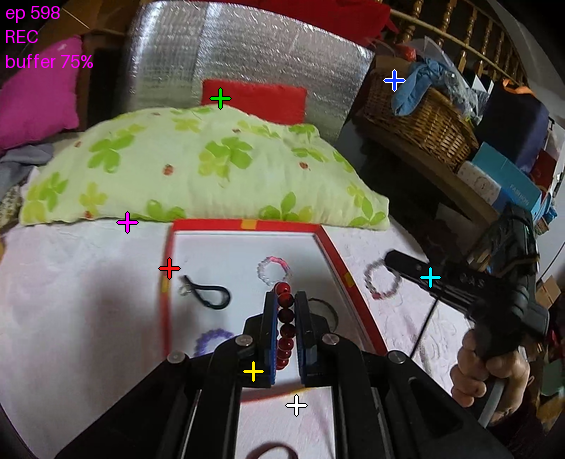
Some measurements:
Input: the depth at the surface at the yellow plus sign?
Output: Approximately 2.5 in
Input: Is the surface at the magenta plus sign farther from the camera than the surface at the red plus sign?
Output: Yes
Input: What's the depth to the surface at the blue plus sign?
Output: Approximately 19.5 in
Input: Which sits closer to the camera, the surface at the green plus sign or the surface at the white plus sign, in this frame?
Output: The surface at the white plus sign
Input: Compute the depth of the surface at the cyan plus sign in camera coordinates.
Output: Approximately 5.9 in
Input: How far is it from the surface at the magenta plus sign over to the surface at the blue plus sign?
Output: Approximately 33.0 in
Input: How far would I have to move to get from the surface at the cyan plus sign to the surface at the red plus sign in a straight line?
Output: Approximately 11.7 in
